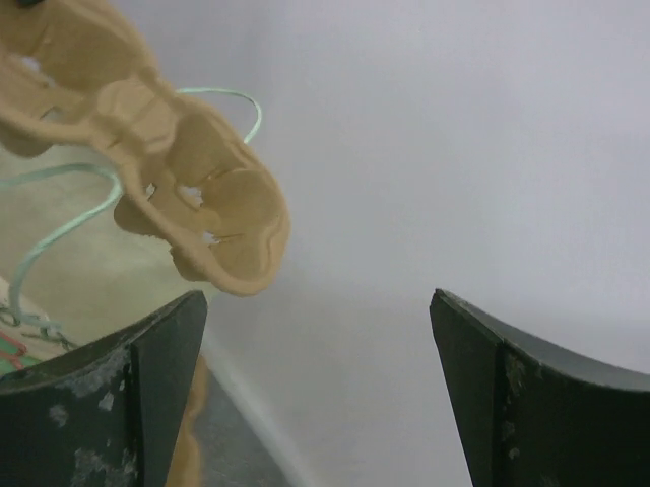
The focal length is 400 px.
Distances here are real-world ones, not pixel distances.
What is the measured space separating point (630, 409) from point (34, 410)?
0.09m

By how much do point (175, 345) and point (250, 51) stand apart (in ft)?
1.45

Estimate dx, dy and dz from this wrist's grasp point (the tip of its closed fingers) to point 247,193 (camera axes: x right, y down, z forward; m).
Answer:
(-0.043, -0.051, 0.089)

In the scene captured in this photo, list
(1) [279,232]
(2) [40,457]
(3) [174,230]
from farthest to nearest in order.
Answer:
(1) [279,232]
(3) [174,230]
(2) [40,457]

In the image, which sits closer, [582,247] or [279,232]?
[279,232]

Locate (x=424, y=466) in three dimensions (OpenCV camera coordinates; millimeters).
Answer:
(143, 314, 557)

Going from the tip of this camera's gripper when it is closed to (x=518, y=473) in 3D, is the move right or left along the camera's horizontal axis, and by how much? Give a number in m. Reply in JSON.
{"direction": "right", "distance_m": 0.045}

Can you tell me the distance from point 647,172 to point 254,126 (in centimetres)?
42.7

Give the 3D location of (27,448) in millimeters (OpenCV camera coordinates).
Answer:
(-46, 32, 61)

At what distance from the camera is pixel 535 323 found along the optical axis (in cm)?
45.7

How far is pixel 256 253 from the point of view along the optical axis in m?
0.21

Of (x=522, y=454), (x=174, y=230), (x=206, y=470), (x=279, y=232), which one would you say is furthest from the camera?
(x=206, y=470)

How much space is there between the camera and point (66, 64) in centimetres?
19.4

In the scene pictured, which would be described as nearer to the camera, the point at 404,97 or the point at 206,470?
the point at 404,97

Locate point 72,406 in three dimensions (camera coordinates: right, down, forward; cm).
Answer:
(-4.5, 2.9, 7.1)

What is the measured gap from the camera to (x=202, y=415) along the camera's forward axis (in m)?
0.53

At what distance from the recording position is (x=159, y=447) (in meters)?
0.11

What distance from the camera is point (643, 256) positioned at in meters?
0.41

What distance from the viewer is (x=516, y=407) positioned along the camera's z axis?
3.39 inches

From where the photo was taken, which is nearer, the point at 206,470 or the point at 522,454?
the point at 522,454

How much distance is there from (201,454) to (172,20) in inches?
21.58

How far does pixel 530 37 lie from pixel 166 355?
0.44 meters

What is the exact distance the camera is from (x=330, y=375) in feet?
1.85

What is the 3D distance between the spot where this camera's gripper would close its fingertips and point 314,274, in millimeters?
380

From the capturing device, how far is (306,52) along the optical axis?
1.484 feet

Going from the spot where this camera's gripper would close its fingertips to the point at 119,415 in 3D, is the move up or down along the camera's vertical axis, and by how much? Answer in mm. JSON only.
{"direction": "down", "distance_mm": 17}
